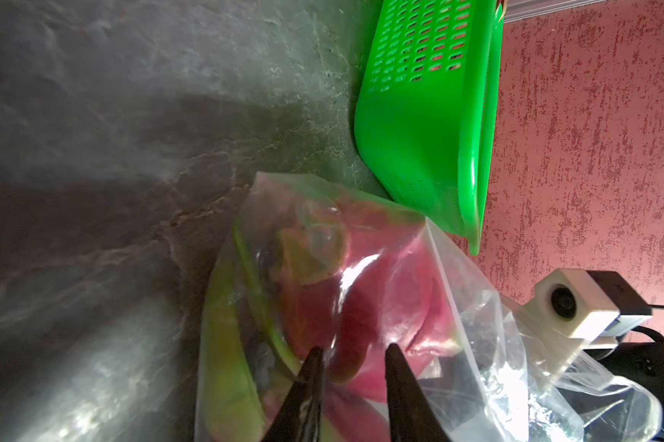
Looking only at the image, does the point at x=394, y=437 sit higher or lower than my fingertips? Lower
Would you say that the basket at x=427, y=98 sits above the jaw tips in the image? Yes
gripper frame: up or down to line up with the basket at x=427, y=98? Up
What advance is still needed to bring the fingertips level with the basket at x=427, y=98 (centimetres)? 10.5 centimetres
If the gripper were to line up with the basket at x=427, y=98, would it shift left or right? Right
